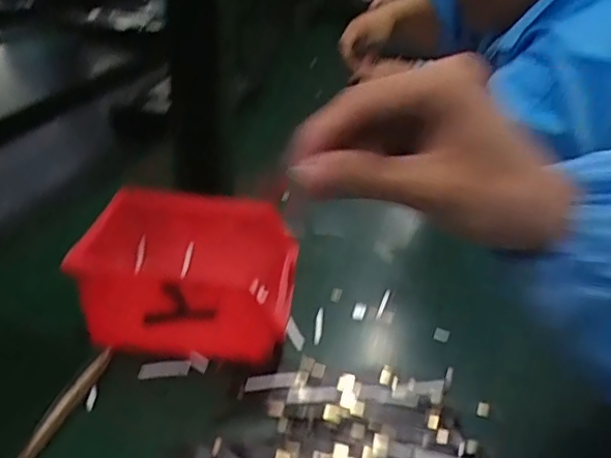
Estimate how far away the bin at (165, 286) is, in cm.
41.5
